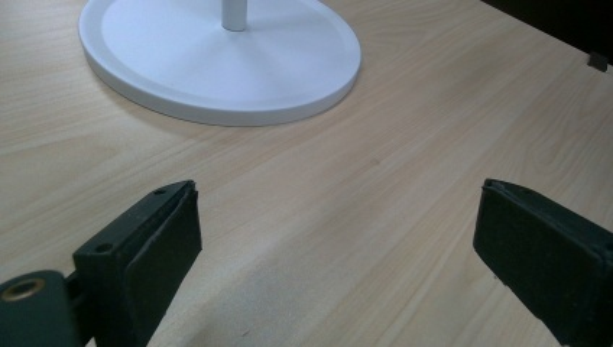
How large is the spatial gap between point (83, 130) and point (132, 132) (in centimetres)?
2.5

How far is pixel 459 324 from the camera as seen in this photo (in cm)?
14.5

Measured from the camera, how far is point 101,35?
20.4 centimetres

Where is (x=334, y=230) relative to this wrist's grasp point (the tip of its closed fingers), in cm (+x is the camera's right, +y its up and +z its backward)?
(0.5, -2.2, -5.0)

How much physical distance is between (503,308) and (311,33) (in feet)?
0.77

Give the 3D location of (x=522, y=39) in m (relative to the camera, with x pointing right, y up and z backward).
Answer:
(0.267, 0.166, -0.385)

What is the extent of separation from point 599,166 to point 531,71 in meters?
0.14

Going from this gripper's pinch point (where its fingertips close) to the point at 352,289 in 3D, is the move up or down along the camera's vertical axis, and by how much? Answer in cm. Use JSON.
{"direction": "down", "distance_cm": 4.7}

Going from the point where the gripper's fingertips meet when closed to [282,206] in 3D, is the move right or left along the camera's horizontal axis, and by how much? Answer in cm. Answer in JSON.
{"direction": "left", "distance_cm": 2.2}

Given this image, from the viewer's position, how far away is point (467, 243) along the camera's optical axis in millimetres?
175

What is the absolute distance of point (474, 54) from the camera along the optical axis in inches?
13.07

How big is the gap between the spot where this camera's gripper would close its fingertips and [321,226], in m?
0.05

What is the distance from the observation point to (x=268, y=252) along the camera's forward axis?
149 millimetres

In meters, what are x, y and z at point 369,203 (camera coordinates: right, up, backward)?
(0.036, -0.017, -0.179)

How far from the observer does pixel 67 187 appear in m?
0.15

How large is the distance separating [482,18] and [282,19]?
0.958 feet

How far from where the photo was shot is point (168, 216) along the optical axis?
0.252 ft

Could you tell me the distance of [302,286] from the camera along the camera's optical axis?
14.2 centimetres

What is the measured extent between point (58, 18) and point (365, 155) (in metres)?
0.24

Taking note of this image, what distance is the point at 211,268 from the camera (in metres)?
0.14

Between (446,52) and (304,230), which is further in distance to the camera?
(446,52)

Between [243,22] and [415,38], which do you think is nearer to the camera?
[243,22]

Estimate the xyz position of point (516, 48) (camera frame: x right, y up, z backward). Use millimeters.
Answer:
(247, 147, -366)

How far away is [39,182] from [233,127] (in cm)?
10.0

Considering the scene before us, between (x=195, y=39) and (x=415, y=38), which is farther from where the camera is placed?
(x=415, y=38)

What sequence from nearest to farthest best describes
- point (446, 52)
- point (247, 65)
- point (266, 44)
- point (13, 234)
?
1. point (13, 234)
2. point (247, 65)
3. point (266, 44)
4. point (446, 52)

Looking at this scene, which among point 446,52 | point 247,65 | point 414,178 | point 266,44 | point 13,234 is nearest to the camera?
point 13,234
